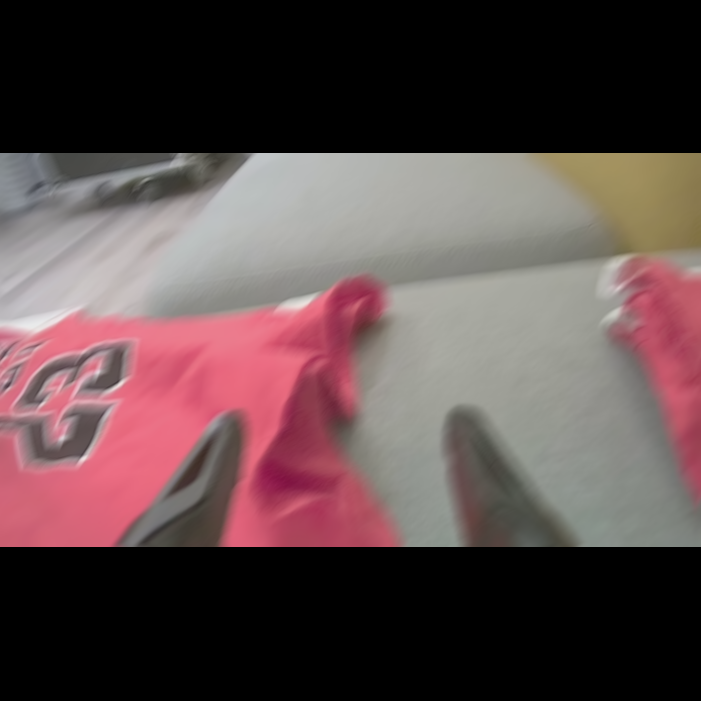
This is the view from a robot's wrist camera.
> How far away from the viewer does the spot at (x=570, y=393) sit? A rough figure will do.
229 millimetres
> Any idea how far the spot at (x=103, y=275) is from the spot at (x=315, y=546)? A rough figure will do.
1764 millimetres
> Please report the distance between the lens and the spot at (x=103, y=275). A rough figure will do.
1683 millimetres
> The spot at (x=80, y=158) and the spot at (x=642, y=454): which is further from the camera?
the spot at (x=80, y=158)
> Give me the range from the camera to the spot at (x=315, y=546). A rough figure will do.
157 millimetres
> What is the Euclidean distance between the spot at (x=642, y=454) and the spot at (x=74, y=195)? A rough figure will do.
3554 millimetres
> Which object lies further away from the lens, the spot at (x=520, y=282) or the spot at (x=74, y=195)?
the spot at (x=74, y=195)
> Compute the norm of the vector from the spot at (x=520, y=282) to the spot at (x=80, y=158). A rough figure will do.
2646 millimetres
